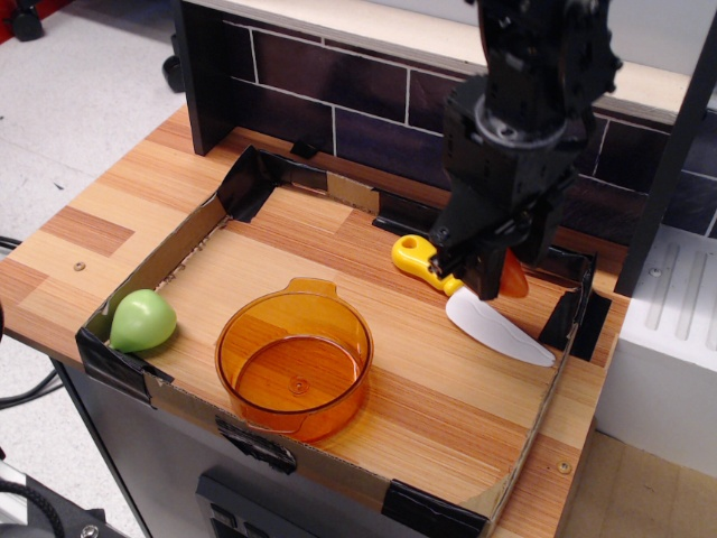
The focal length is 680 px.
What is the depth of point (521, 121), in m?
0.287
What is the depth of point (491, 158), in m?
0.311
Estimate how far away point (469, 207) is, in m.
0.328
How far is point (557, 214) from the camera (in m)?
0.357
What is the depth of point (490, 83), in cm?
29.0
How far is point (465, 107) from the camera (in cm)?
30.8
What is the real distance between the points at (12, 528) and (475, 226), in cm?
22.9
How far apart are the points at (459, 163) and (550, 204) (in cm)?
5.6
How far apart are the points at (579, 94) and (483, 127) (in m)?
0.041
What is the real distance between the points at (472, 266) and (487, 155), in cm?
5.9
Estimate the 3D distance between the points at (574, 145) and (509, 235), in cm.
6.3
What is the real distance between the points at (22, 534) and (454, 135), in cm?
24.7
